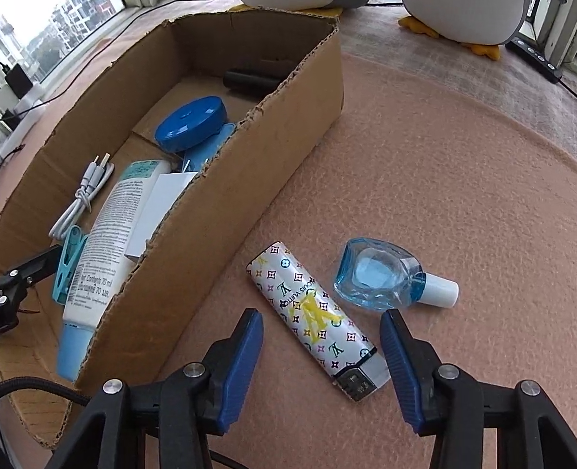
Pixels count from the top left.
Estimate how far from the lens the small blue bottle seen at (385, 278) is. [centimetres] 11.9 centimetres.
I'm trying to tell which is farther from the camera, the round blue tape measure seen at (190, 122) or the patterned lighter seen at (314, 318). It's the round blue tape measure.
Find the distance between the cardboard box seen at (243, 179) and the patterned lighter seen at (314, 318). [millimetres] The distance is about 66 millimetres.
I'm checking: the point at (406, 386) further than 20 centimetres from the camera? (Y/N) N
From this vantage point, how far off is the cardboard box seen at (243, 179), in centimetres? The cardboard box seen at (243, 179) sits about 11.5 centimetres away.
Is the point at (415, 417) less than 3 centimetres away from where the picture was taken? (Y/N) N
